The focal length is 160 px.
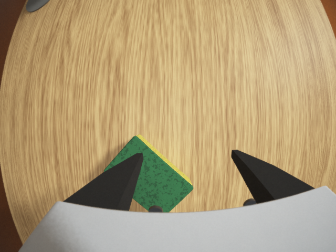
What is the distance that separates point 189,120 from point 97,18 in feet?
0.784

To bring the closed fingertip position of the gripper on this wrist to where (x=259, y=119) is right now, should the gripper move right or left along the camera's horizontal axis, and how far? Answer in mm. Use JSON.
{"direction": "right", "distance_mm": 131}

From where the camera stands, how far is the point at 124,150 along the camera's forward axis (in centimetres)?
19.4

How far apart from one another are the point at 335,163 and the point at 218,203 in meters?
0.325

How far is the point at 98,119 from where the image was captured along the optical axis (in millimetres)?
230

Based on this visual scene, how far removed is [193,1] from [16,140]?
1.397 feet

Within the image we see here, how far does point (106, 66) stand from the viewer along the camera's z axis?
229 mm

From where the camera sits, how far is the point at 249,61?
23.4 cm

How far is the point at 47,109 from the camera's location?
0.746ft

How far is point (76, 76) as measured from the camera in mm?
228

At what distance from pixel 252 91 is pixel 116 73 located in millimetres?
214

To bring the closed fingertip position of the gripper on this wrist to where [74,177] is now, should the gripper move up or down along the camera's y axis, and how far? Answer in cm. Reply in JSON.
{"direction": "down", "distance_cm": 6.2}

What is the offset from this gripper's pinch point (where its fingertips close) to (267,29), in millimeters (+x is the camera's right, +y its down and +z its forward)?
(173, -205, 110)

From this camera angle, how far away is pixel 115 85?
0.230 metres

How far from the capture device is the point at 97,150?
0.754 feet

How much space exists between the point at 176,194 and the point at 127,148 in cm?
8.4

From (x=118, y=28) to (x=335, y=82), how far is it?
490 millimetres

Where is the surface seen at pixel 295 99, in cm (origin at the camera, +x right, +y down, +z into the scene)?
(23.3, -4.8, 23.6)

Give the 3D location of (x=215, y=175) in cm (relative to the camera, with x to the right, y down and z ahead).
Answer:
(7.2, 7.5, 23.3)

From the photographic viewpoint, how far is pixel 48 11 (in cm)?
22.5

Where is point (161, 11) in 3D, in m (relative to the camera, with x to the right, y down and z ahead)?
(-0.011, -0.193, 0.230)

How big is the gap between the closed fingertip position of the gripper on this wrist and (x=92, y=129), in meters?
0.167
